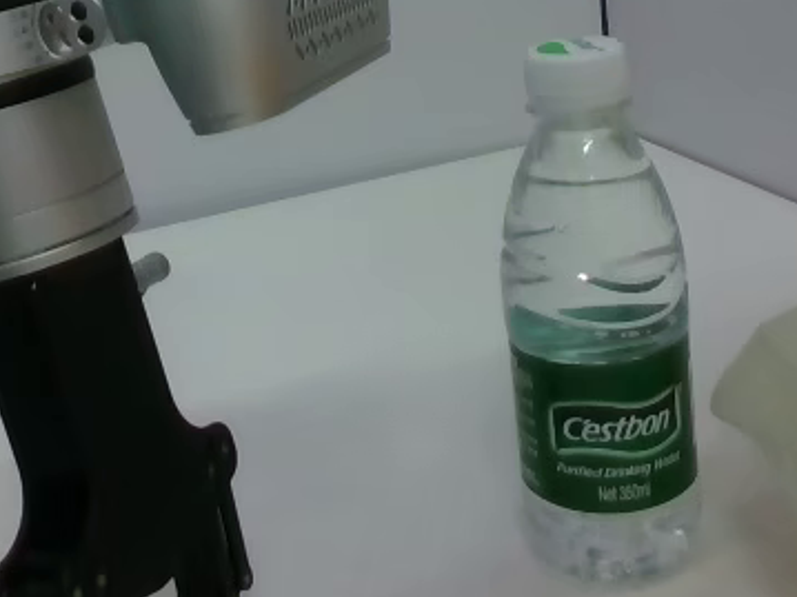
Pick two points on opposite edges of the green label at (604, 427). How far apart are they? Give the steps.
Actual size ~ 5.5 cm
Opposite edges: (521, 433), (692, 422)
Size in the image = sqrt((692 - 521)**2 + (433 - 422)**2) = 171 px
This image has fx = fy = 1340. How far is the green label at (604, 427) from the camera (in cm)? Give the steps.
Depth = focal length * actual size / size in the image = 1340 * 5.5 / 171 = 43.1 cm
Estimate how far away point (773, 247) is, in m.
0.714
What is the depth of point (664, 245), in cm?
42.9
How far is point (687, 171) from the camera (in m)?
0.851
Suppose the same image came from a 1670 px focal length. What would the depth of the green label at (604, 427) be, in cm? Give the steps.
Depth = focal length * actual size / size in the image = 1670 * 5.5 / 171 = 53.7 cm
